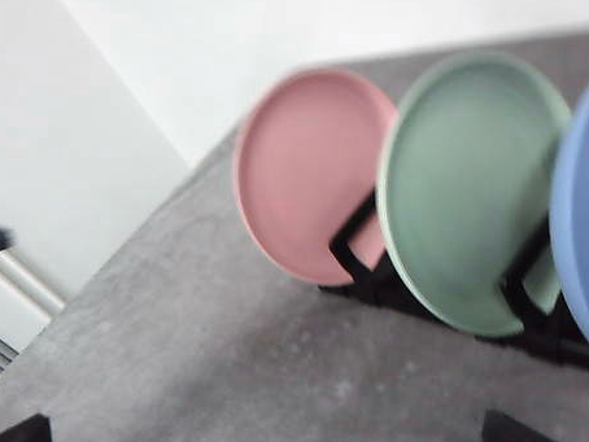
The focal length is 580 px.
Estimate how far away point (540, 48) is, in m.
0.684
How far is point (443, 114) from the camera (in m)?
0.405
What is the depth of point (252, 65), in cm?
115.5
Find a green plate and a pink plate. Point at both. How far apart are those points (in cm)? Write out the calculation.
Green plate: at (467, 157), depth: about 42.1 cm
Pink plate: at (309, 147), depth: about 55.1 cm
Gap across the image: about 11.1 cm
Depth gap = 55.1 - 42.1 = 13.0 cm
Total distance = sqrt(gap across the image^2 + depth gap^2) = sqrt(11.1^2 + 13.0^2) = 17.1 cm
